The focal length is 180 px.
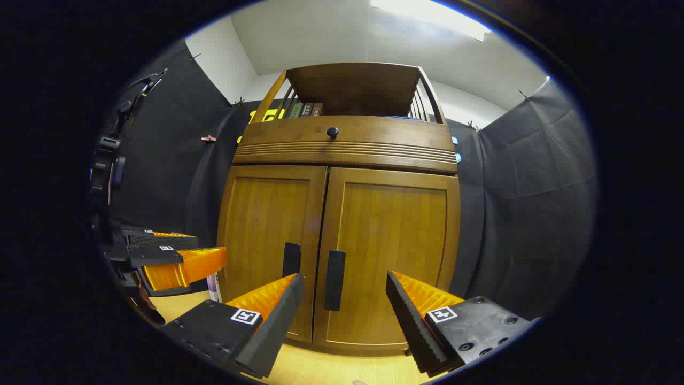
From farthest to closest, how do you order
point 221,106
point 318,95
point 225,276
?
point 221,106, point 318,95, point 225,276

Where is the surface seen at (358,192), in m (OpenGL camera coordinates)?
(0.029, 0.008, -0.324)

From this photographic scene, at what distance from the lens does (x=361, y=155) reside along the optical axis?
34.2 centimetres

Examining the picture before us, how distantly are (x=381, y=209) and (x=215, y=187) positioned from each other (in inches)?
36.81

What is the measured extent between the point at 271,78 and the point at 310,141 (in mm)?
2011

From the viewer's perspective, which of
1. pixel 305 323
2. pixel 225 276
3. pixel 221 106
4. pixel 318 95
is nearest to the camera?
pixel 305 323

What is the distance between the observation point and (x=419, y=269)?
0.274 m

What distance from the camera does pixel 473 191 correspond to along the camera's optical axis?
84.8cm

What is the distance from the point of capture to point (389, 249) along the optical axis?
292 mm

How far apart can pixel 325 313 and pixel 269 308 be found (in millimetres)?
275

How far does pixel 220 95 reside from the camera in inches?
30.22

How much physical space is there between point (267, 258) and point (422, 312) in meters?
0.324

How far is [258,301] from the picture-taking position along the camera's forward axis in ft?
0.280

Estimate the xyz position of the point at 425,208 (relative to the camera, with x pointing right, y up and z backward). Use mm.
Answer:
(157, -26, -300)

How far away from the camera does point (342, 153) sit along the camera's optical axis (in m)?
0.349

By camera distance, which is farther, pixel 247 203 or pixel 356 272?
pixel 247 203

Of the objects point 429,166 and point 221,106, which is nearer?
point 429,166

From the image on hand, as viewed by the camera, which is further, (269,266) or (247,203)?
(247,203)

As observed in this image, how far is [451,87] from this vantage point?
4.300ft

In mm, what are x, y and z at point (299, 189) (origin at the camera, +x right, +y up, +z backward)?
(-89, 18, -342)

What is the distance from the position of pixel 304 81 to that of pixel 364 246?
2.647 feet

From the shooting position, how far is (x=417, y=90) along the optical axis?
555mm

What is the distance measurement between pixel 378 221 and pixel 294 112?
0.671 metres
